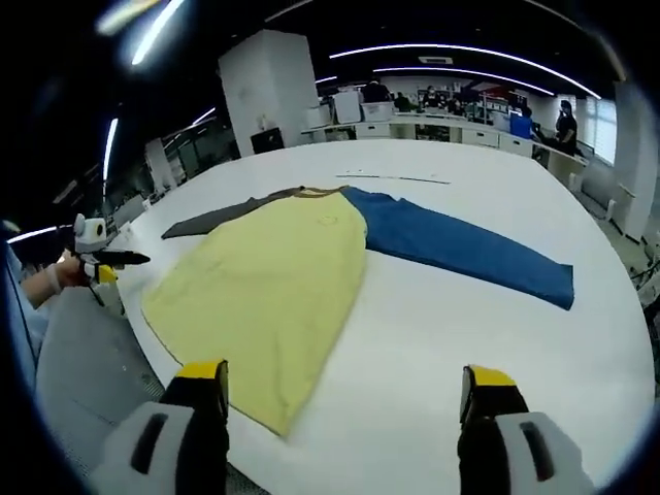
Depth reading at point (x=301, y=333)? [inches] 7.8
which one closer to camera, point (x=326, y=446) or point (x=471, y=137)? point (x=326, y=446)
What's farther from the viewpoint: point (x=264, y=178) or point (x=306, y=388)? point (x=264, y=178)
